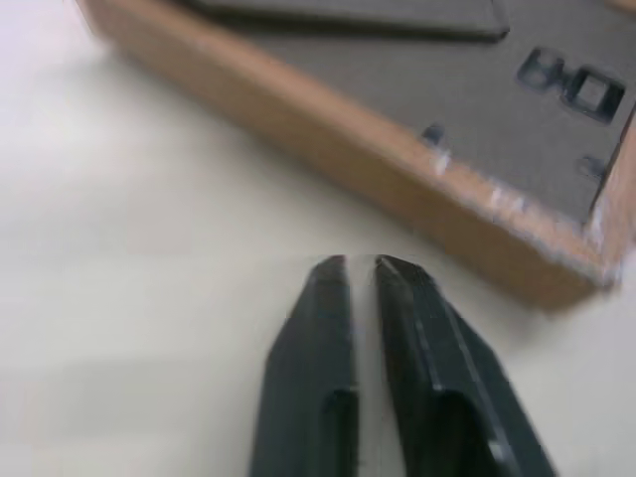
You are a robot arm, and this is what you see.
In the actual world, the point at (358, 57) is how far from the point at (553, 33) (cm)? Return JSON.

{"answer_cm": 7.6}

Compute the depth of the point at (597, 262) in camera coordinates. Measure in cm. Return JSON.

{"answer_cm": 7.9}

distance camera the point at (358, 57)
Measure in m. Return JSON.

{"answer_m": 0.113}

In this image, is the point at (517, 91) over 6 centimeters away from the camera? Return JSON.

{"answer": true}

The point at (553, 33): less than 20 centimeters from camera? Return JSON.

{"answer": true}

